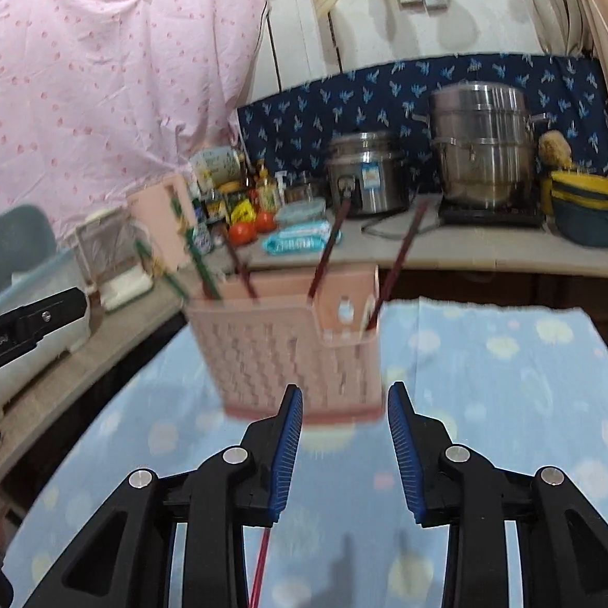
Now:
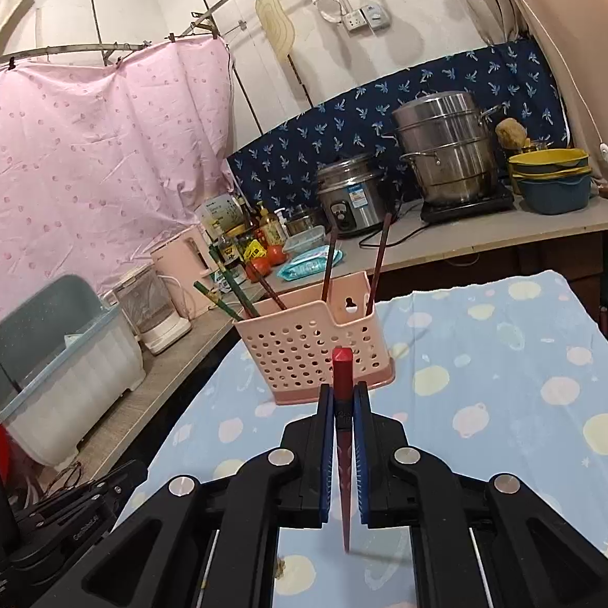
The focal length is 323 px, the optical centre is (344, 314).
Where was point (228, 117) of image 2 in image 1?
[249, 66]
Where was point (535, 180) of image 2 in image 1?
[577, 206]
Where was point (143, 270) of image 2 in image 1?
[111, 212]
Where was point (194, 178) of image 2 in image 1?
[196, 122]
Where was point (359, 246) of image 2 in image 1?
[361, 232]
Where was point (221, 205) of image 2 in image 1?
[219, 157]
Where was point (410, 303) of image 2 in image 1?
[415, 316]
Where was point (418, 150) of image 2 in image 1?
[452, 139]
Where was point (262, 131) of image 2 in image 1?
[282, 87]
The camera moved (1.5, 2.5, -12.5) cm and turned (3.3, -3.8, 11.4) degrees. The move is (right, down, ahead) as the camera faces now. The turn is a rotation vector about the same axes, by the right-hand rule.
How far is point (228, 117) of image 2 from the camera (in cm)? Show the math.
Match in image 1: (249, 66)
Lens distortion: too large to triangulate
Depth by eye ≈ 126.6 cm
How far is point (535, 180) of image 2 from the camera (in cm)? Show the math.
Match in image 1: (577, 206)
Lens distortion: too large to triangulate
Depth by eye ≈ 63.7 cm
